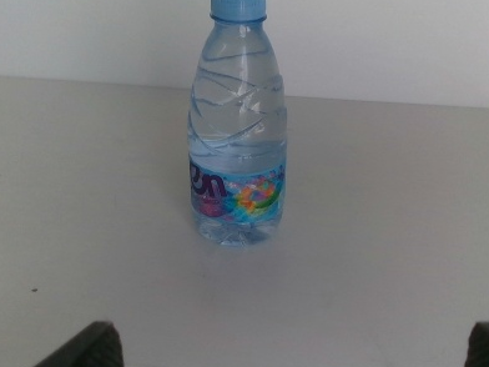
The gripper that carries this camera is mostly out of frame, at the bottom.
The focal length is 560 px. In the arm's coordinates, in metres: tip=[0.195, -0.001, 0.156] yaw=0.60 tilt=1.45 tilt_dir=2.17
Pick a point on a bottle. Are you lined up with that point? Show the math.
Bottle: at (237, 110)
Going straight down, the gripper lands: below the picture
Offset right in the picture: about -0.023 m
Offset up in the picture: about 0.236 m
Picture right, in the arm's axes = (cos(yaw), sin(yaw)) = (cos(0.60), sin(0.60)) = (0.825, 0.565)
Picture up, in the arm's axes = (-sin(yaw), cos(yaw)) = (-0.565, 0.825)
Move = offset right * picture right + offset up * picture up = -0.023 * (0.825, 0.565) + 0.236 * (-0.565, 0.825) = (-0.152, 0.182) m
Target = tip + move = (0.195, -0.001) + (-0.152, 0.182) = (0.043, 0.181) m
Distance to move = sqrt((-0.152)^2 + 0.182^2) = 0.237 m
Lined up (within 0.02 m)? 0.237 >= 0.02, so no
